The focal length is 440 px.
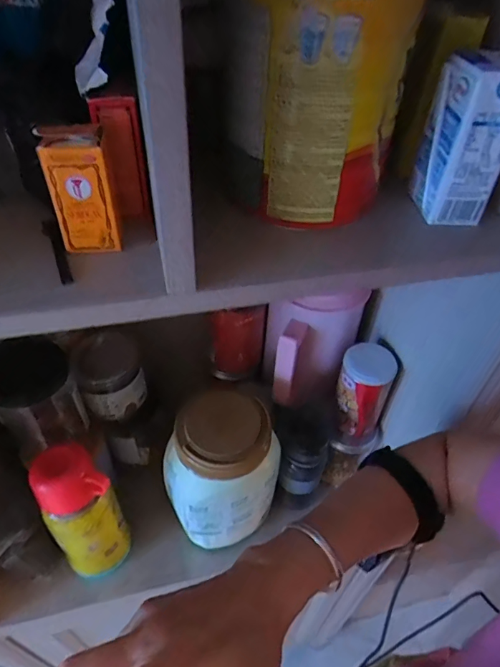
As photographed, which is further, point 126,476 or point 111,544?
point 126,476

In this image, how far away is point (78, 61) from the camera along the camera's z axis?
0.279 metres

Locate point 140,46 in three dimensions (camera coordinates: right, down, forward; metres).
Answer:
(-0.047, -0.124, 0.189)

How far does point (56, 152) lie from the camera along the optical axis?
0.253 meters

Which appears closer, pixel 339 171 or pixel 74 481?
pixel 339 171

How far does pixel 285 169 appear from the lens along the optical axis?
0.302 meters

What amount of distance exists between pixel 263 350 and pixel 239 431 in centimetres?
15.7

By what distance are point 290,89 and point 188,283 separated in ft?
0.442

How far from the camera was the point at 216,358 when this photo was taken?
0.623m

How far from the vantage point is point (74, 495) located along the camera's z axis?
1.490 ft

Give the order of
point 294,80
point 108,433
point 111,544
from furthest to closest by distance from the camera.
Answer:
1. point 108,433
2. point 111,544
3. point 294,80

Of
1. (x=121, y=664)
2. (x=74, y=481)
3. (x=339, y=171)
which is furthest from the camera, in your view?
(x=74, y=481)

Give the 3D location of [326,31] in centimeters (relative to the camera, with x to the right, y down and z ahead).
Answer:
(4.3, -16.9, 24.4)

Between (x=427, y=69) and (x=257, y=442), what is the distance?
38.4 cm

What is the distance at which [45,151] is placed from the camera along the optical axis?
0.828 feet

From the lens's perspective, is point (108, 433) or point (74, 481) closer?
point (74, 481)

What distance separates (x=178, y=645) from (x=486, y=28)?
433 millimetres

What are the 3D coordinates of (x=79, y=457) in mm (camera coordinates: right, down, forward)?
(-180, 130, 460)

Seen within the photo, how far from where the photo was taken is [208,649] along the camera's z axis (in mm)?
228

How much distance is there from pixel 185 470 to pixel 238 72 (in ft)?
1.263

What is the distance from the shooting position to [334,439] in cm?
59.9

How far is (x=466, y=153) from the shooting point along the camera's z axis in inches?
12.01

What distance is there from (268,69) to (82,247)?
6.50 inches
